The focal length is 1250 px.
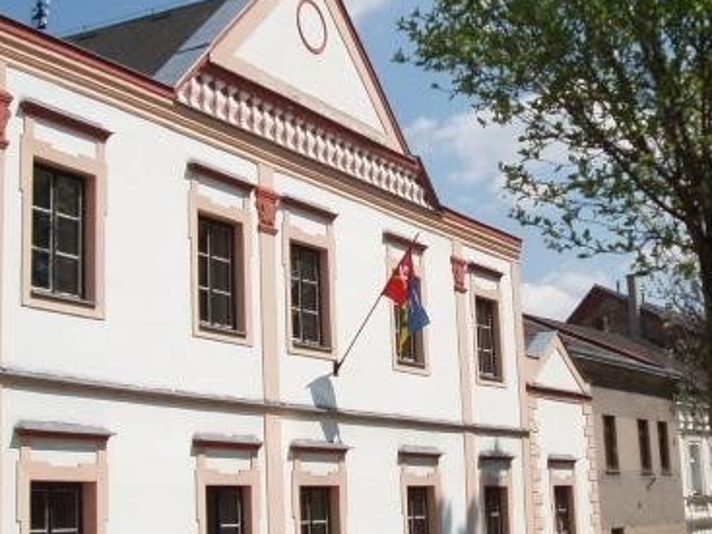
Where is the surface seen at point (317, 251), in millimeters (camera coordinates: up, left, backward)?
(251, 626, -20571)

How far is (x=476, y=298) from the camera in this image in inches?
1001

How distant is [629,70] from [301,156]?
11859 mm

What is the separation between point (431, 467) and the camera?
73.8 feet

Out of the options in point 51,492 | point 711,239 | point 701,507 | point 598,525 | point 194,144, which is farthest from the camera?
point 701,507

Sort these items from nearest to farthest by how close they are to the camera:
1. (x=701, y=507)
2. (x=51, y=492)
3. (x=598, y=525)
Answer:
(x=51, y=492) → (x=598, y=525) → (x=701, y=507)

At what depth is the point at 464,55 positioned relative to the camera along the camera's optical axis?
9040 mm

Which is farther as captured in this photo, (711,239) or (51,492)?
(51,492)

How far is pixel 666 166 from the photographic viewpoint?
8.69 m

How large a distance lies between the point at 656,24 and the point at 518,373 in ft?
60.9

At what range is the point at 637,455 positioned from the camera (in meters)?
33.8

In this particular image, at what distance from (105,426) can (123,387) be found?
559 millimetres

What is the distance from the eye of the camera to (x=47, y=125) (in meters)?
15.6

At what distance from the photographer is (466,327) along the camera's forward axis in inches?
972

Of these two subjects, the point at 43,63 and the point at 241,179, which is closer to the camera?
the point at 43,63

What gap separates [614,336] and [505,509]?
20599mm

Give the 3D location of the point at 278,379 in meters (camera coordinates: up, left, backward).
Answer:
(-1.69, 1.16, -18.93)

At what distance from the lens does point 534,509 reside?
25.8 m

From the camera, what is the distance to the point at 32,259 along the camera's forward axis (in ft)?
49.8

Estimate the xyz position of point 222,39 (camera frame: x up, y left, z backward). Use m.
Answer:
(3.36, 1.97, -18.84)

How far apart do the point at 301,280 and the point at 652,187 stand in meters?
11.8

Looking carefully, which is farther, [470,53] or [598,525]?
[598,525]

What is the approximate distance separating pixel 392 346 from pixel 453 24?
13280 mm
